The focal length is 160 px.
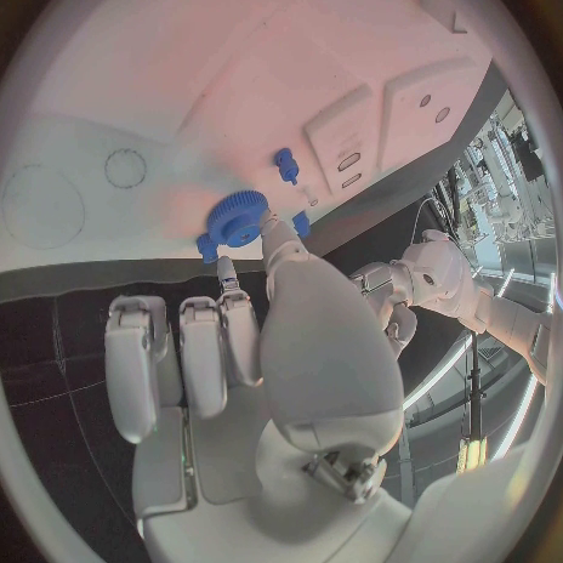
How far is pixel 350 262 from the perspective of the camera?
0.65 meters

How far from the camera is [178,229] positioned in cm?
12.3

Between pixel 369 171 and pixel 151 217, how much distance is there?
0.732ft

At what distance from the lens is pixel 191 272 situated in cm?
21.6

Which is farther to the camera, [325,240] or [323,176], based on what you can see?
[325,240]

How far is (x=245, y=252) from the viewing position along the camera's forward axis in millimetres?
249

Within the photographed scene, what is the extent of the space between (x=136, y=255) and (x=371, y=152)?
9.51 inches

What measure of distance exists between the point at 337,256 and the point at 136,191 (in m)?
0.68

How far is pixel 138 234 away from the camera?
97 millimetres

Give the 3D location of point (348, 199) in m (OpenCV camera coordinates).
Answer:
(0.106, -0.103, 0.234)

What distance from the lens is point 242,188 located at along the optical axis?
12.1 centimetres

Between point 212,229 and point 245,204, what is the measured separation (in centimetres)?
3.4

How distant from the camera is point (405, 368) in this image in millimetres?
919

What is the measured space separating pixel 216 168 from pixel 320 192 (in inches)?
5.11

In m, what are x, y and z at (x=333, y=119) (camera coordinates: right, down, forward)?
(0.035, -0.085, 0.085)

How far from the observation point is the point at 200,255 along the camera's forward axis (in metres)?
0.19

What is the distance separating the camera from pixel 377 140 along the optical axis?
118 millimetres

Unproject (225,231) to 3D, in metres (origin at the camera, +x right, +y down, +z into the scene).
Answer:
(-0.049, -0.036, 0.136)

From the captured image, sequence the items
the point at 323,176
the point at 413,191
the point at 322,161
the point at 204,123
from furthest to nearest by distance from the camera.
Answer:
the point at 413,191 > the point at 323,176 > the point at 322,161 > the point at 204,123

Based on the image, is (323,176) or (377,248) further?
(377,248)

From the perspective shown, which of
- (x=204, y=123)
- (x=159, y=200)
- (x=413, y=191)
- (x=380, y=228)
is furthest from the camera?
(x=380, y=228)

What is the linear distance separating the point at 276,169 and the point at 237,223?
0.159ft

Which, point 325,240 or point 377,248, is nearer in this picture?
point 325,240
